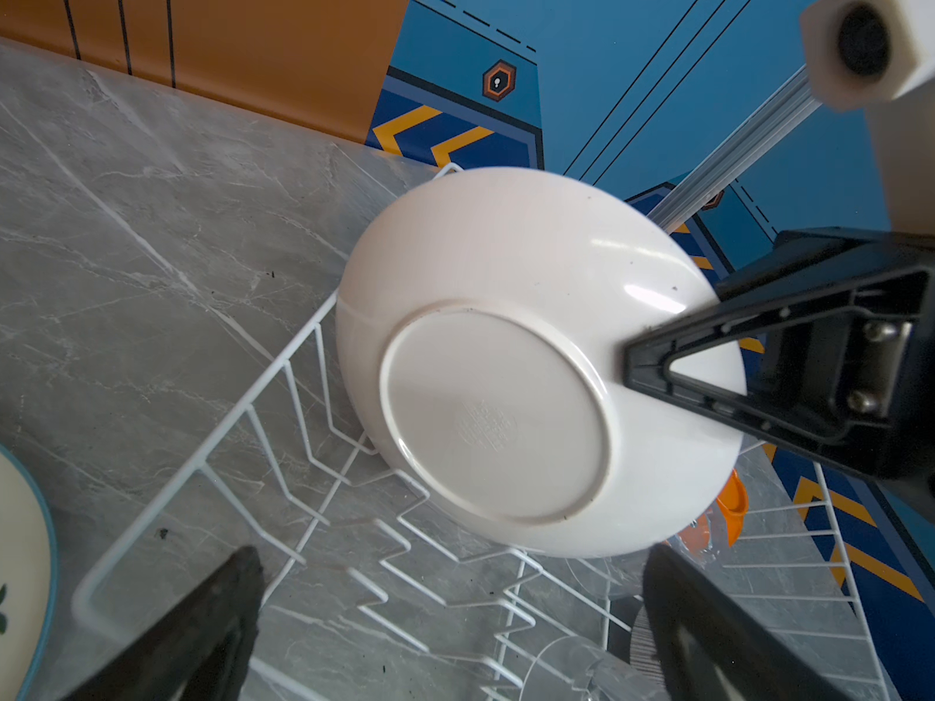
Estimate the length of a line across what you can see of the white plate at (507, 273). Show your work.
Actual size ≈ 16.9 cm
Edge pixels: (497, 168), (570, 556)
Size in the image = √((570 − 497)² + (556 − 168)²) = 395 px
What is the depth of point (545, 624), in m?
0.300
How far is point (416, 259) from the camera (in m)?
0.158
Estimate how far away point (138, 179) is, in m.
0.319
